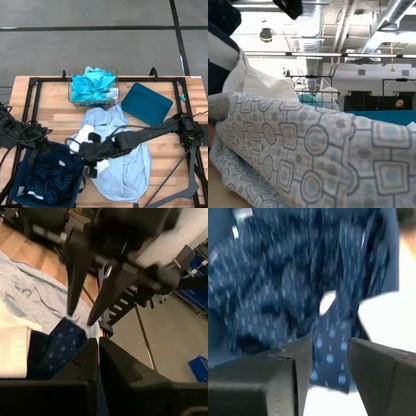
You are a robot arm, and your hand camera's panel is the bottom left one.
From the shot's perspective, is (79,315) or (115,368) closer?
(115,368)

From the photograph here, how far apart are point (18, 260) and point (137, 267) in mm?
440

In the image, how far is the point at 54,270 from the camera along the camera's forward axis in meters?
0.63

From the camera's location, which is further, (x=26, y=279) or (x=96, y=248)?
(x=26, y=279)

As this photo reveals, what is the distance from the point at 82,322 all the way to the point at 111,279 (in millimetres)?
319

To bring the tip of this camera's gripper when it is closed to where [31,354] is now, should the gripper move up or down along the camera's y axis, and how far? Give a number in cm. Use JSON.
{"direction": "down", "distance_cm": 3.2}

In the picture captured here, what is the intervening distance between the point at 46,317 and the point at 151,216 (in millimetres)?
337

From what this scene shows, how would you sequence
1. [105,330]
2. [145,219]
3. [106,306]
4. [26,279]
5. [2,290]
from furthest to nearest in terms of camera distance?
[105,330] > [26,279] > [2,290] > [106,306] > [145,219]

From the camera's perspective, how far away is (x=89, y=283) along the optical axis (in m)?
0.74

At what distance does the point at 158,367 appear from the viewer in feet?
7.84

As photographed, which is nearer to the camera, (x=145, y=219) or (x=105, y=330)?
(x=145, y=219)

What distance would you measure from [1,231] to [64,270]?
9.40 inches

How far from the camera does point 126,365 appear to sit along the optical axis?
0.234ft

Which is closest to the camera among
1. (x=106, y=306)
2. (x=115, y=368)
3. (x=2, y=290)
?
(x=115, y=368)

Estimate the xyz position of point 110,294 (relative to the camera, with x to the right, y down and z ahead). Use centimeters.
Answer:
(0.7, -2.0, 21.2)

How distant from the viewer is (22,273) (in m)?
0.46

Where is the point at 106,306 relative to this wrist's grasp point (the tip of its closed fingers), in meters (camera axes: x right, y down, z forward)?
(0.005, -0.026, 0.106)

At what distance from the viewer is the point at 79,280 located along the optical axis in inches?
7.85

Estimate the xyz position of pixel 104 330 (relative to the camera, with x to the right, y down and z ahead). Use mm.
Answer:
(1, 55, 565)

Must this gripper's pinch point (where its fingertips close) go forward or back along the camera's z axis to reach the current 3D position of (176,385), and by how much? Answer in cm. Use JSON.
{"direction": "back", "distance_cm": 7.2}

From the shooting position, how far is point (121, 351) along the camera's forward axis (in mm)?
86

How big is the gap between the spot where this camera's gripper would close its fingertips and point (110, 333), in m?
0.47

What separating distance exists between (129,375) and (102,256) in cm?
16.4

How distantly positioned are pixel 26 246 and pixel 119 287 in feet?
1.73

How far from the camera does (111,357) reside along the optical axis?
78 millimetres

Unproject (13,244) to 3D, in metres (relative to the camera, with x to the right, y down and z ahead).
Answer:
(-0.290, -0.216, 0.570)

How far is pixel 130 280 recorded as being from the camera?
213 millimetres
